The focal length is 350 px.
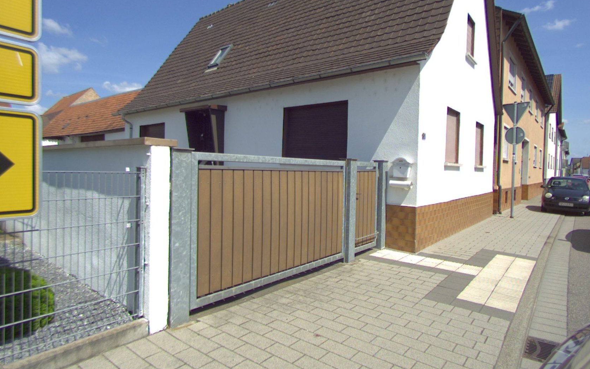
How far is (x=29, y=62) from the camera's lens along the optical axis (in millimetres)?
2045

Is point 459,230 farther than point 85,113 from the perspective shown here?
No

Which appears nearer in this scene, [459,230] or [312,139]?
[312,139]

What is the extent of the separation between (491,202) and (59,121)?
98.7 ft

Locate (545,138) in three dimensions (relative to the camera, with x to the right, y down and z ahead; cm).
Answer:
(1930, -341, 2775)

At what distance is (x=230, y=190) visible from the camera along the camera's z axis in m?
3.81

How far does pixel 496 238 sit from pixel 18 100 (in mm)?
8664

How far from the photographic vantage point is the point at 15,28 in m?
1.99

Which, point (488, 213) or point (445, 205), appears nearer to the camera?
point (445, 205)

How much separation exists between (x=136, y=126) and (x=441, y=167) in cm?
1073

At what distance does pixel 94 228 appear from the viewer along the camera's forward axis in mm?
3854

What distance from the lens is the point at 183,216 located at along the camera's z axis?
3.25 m

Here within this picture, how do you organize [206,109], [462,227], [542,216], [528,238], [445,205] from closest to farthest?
[445,205] < [528,238] < [462,227] < [206,109] < [542,216]

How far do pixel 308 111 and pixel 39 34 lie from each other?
21.1 feet

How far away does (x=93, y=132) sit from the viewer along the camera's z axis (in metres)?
21.1

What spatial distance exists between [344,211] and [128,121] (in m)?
10.7

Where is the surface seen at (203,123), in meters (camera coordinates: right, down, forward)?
(-2.78, -1.78, 10.54)

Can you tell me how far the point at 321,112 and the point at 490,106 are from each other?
655 cm

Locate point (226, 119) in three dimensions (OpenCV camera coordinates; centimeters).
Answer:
(-193, -175, 975)

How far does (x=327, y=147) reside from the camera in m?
7.84

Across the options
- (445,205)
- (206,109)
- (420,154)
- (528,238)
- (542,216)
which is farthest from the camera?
(542,216)

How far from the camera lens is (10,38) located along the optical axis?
227 cm

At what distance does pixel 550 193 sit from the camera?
14.4m
